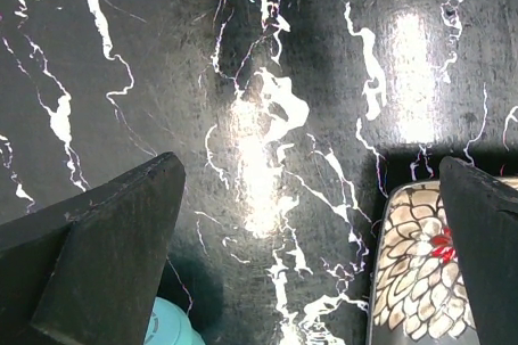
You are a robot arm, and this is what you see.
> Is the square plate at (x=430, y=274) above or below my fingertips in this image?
below
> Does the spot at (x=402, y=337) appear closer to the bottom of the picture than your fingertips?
yes
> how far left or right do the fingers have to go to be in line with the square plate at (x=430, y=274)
0.073 m right
